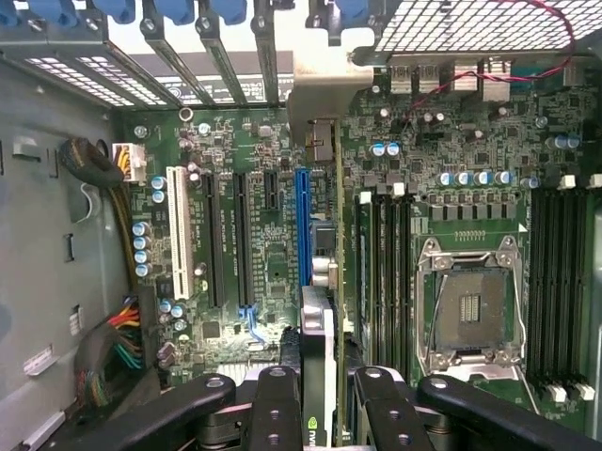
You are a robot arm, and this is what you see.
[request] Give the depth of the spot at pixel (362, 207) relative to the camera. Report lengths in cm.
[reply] 24.9
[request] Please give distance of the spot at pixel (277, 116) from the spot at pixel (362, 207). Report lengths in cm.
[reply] 8.3
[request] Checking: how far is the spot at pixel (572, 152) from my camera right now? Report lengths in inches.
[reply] 10.0
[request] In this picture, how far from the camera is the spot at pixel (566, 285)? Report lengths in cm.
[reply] 26.0
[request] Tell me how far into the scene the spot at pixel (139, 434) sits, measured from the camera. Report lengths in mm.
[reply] 76
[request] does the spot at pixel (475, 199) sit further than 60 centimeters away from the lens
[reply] No
